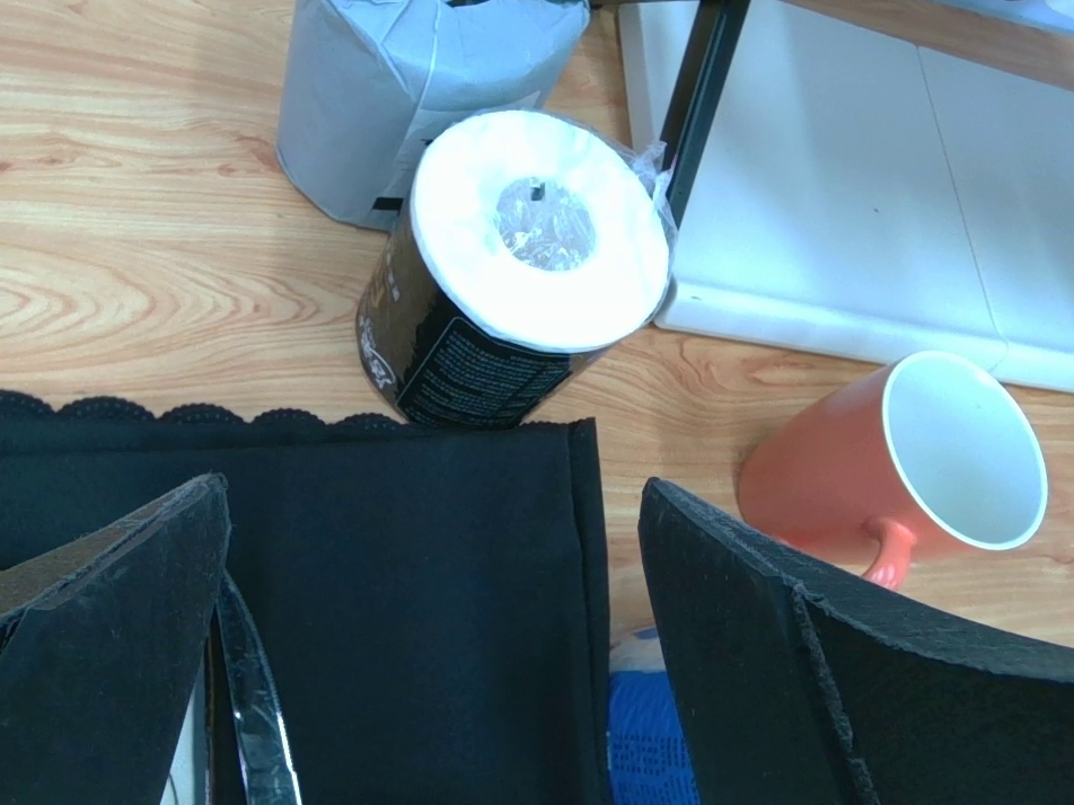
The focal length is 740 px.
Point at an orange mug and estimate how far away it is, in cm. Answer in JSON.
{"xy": [960, 493], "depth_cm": 31.7}
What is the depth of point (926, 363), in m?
0.305
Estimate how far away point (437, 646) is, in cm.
29.2
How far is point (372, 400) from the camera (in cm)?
32.9
